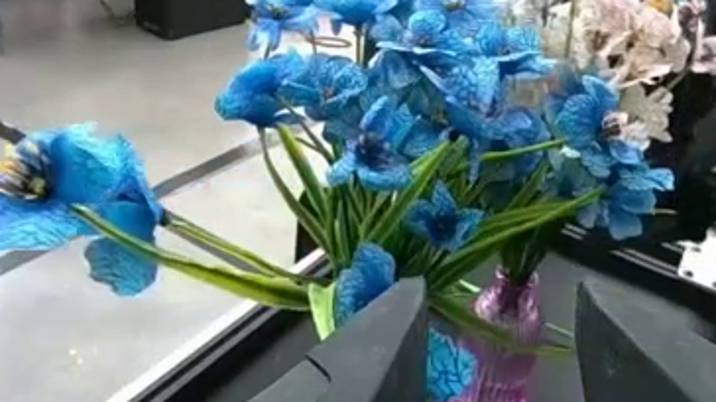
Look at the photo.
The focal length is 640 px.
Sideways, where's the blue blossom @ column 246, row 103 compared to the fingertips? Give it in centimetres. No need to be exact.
8 to the left

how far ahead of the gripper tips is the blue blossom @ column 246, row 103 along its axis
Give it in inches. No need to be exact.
5

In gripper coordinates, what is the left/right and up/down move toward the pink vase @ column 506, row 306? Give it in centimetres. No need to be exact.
3 to the right, then 16 down

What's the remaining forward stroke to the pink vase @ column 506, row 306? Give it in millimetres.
283

